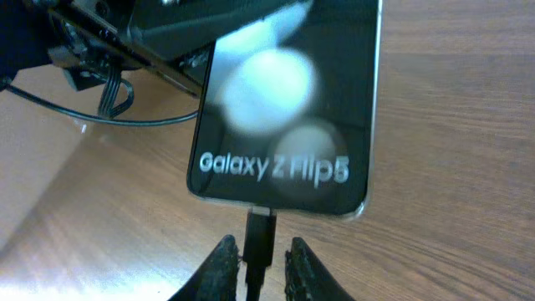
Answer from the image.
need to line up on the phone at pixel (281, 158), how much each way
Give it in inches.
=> Right by 0.2 in; up by 1.1 in.
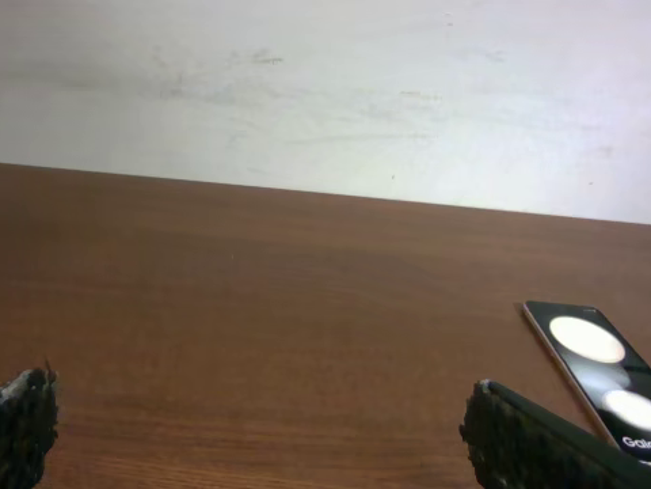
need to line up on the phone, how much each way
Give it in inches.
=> Right by 10.4 in; down by 6.8 in.
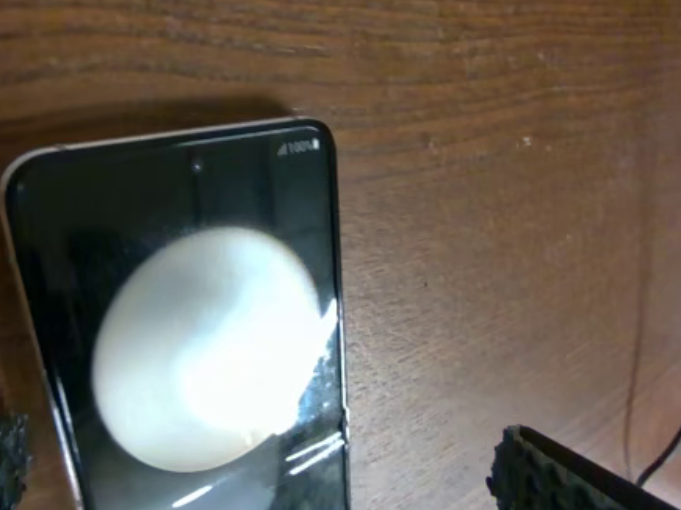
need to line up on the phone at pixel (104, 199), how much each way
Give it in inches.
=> Left by 1.1 in; up by 1.7 in.
